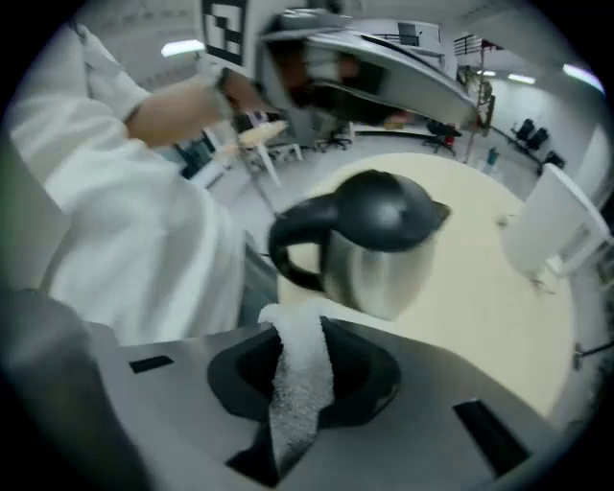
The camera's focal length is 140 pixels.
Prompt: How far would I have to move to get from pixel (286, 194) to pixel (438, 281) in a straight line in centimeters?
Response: 193.2

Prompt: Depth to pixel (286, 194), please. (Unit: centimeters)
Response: 190.6

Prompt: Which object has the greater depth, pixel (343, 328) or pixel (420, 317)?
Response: pixel (420, 317)

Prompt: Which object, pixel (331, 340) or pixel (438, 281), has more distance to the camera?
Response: pixel (438, 281)

